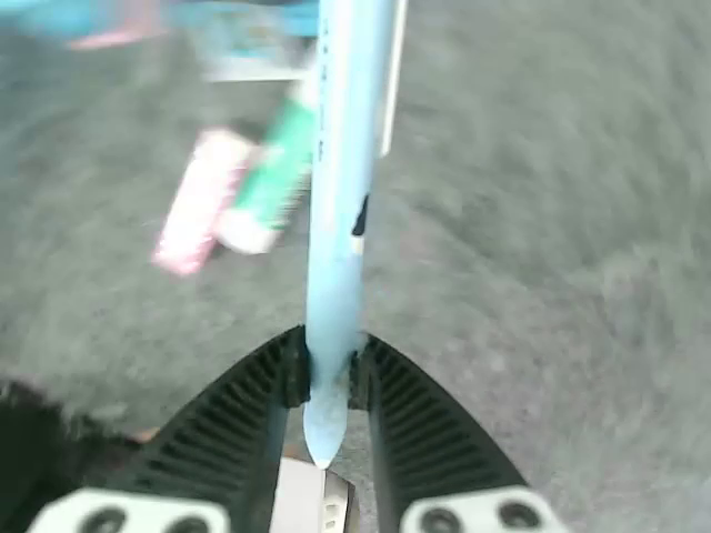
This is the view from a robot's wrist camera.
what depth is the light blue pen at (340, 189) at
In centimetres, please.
10.7 centimetres.
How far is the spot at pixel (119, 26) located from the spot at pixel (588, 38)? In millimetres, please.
165 millimetres.
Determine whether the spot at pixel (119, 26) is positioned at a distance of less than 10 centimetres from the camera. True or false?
False.
